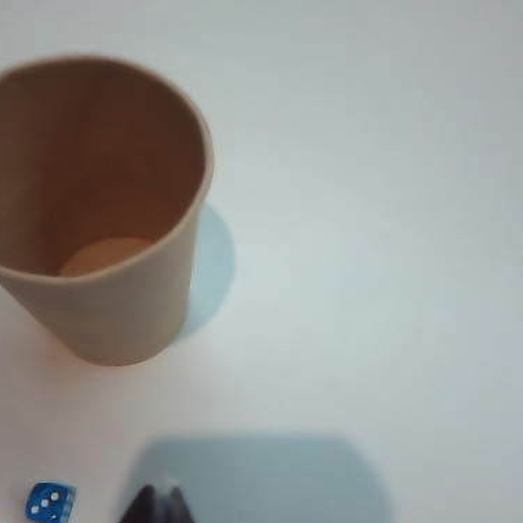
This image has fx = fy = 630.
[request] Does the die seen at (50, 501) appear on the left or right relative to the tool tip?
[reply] Should be left.
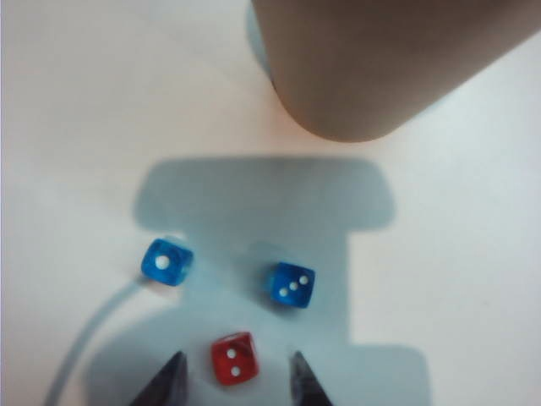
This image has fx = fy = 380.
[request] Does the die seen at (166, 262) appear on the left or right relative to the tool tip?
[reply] Should be left.
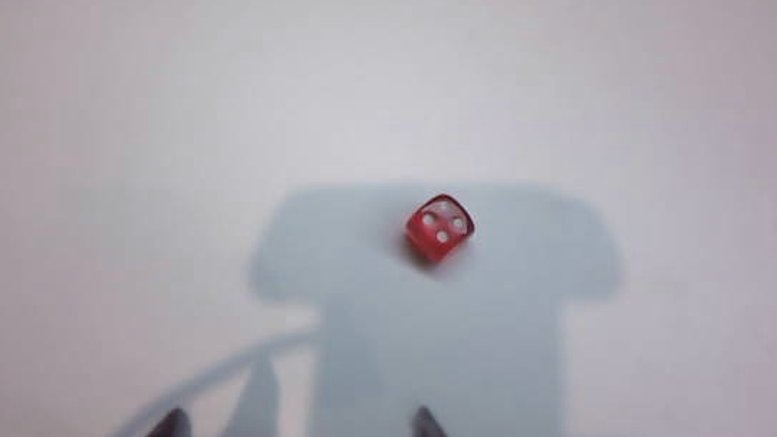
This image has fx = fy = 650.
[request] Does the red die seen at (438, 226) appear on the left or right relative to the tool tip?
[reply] Should be right.
